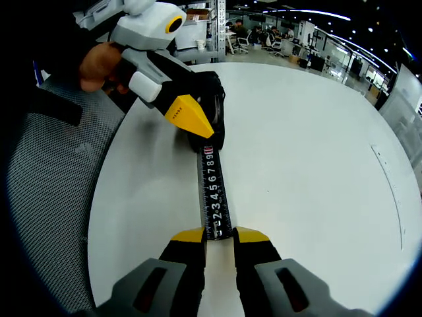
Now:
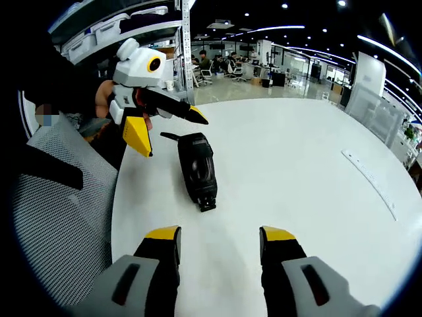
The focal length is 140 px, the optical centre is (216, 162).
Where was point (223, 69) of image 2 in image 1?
[262, 41]
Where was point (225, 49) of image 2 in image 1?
[265, 23]
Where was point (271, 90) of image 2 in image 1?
[308, 71]
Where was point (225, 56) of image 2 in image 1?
[265, 29]
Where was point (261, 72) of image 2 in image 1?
[300, 52]
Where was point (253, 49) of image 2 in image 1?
[295, 28]
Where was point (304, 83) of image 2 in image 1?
[343, 75]
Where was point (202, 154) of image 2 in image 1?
[205, 91]
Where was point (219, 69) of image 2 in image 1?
[258, 40]
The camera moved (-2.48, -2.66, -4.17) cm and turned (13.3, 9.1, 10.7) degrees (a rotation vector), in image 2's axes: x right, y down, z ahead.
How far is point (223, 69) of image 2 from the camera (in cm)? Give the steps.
Same point in image 1: (262, 41)
Lens distortion: too large to triangulate
Depth by eye ≈ 433.1 cm
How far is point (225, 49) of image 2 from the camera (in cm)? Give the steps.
Same point in image 1: (265, 23)
Lens distortion: too large to triangulate
Depth by eye ≈ 427.0 cm
